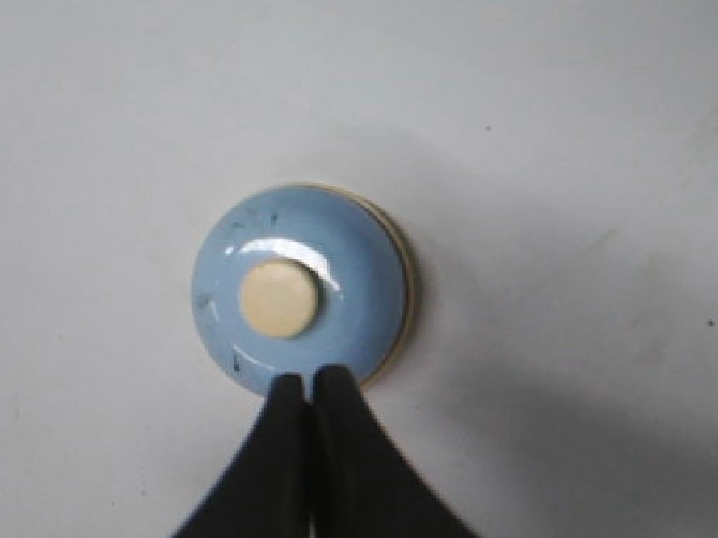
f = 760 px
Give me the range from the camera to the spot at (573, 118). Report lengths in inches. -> 8.9 inches
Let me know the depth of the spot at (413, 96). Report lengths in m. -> 0.229 meters
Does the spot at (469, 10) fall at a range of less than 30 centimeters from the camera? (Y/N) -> Y
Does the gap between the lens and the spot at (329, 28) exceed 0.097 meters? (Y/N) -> Y
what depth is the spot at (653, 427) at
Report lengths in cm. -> 22.6 centimeters
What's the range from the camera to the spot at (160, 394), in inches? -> 9.2 inches
